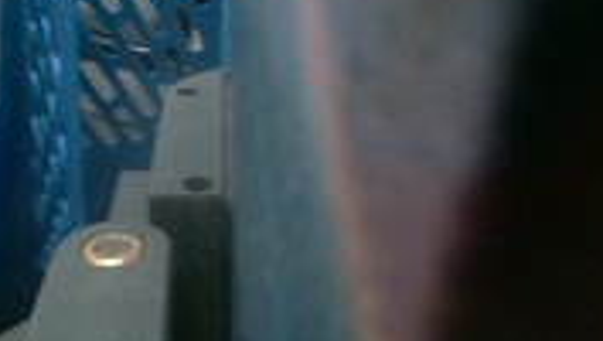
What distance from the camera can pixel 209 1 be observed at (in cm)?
26.0

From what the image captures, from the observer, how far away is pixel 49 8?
0.169m

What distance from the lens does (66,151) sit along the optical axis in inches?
6.85

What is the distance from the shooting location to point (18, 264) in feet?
0.901

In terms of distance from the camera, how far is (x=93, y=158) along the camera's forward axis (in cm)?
28.9

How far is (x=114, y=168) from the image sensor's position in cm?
29.4

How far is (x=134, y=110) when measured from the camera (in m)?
0.281

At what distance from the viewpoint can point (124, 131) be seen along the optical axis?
28.6 cm

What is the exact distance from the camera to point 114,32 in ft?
0.843

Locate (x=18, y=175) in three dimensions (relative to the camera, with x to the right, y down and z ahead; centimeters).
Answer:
(-9.8, 0.2, 25.0)
